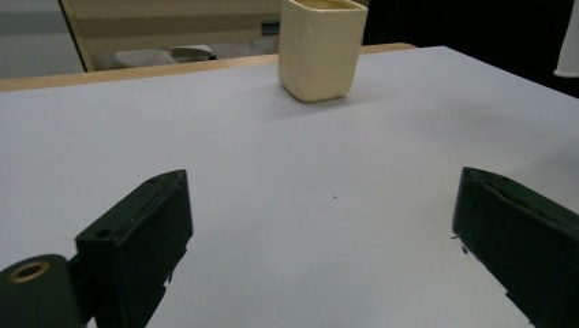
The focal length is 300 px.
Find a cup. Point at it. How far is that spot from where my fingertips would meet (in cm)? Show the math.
Where the fingertips would meet: at (314, 183), depth ≈ 11.4 cm
Cup: at (322, 23), depth ≈ 31.0 cm
Ahead = object depth - fingertip depth = 31.0 - 11.4 = 19.6 cm
Right of the fingertips ≈ 2.5 cm
Down from the fingertips ≈ -15.5 cm
Total distance = √(ahead² + right² + down²) = √(19.6² + 2.5² + (-15.5)²) = 25.1 cm
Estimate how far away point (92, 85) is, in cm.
37.1
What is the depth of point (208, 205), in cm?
23.1
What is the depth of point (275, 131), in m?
0.321
